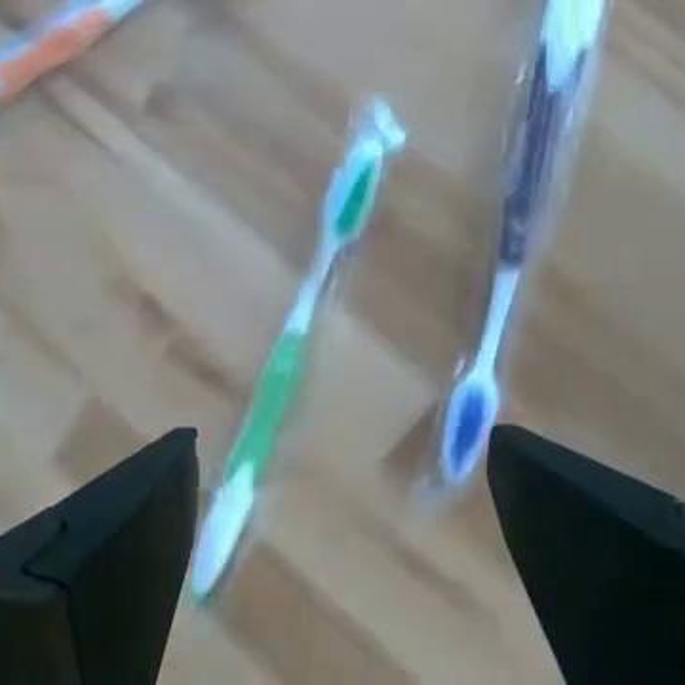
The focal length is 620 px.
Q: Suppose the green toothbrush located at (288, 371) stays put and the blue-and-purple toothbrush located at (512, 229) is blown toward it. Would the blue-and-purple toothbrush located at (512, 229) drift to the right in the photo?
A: no
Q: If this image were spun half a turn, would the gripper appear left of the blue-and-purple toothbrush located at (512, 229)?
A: no
